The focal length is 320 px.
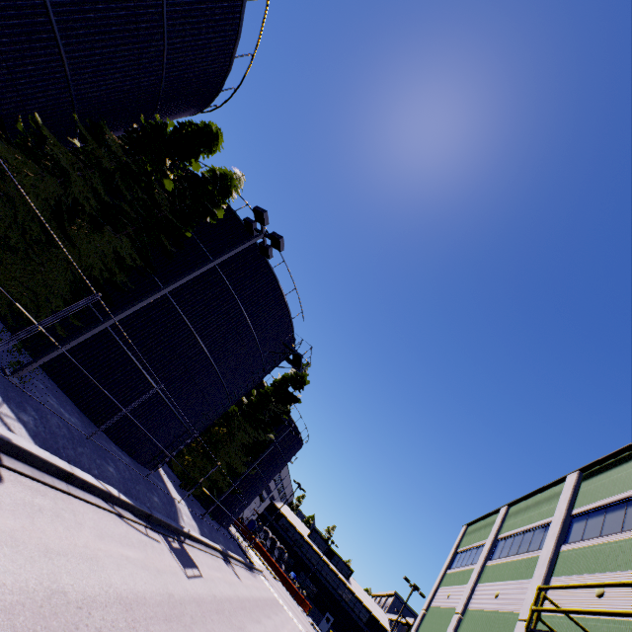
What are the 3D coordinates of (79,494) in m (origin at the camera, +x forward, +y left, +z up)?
(7.82, 5.85, -4.41)

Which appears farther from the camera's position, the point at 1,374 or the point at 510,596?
the point at 510,596

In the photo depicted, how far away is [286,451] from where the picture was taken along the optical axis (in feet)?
123

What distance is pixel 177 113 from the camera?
14.5 m

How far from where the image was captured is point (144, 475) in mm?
16594

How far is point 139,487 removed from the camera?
1434 cm

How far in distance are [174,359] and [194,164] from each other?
9.77 meters

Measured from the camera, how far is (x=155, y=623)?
668 cm

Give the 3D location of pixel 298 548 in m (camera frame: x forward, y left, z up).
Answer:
(62.25, 3.40, -45.81)

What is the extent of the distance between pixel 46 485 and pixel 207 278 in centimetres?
1239

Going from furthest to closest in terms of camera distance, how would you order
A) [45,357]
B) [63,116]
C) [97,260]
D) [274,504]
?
[274,504], [97,260], [63,116], [45,357]

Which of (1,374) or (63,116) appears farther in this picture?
(63,116)

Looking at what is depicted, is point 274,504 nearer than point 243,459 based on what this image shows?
No

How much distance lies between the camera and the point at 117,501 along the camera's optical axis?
9586mm

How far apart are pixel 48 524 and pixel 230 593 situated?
1289cm

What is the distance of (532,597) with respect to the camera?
1314cm

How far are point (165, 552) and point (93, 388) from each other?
315 inches

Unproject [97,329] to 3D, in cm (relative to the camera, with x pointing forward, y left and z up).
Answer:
(1048, 725, -44)

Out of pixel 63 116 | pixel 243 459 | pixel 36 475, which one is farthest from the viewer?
pixel 243 459

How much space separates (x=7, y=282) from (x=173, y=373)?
26.1 ft

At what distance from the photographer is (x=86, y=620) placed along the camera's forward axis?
488 centimetres

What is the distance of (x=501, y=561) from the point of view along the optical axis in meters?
18.3

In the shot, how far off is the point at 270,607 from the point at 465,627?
1327 centimetres
